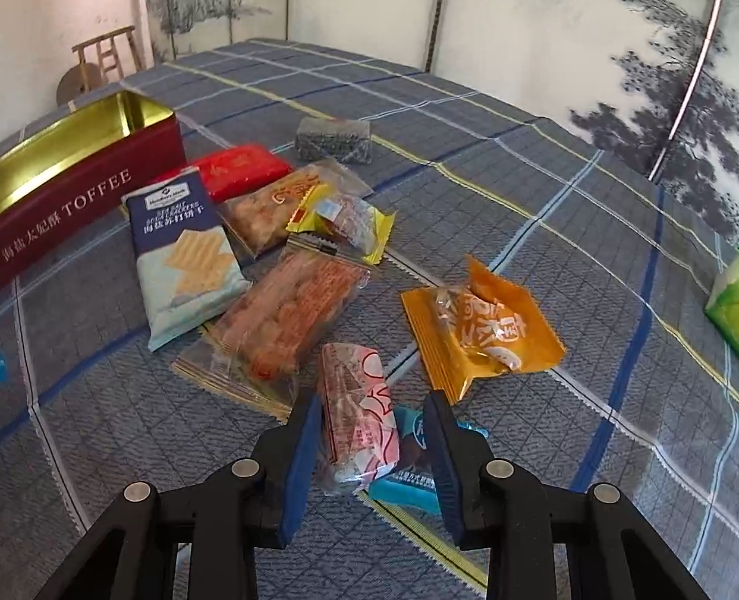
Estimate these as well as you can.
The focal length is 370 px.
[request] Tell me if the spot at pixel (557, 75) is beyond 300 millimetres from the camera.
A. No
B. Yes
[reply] B.
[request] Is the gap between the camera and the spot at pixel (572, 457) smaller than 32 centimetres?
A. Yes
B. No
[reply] A.
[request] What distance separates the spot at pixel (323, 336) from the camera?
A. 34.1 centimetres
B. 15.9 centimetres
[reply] B.
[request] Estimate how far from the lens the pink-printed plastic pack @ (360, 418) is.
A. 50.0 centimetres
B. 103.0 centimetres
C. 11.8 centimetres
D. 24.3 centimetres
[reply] C.
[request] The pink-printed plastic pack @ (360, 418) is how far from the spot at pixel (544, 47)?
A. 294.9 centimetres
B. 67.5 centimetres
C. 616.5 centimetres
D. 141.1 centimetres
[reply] B.
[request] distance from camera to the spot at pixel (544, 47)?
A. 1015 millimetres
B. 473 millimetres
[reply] B.
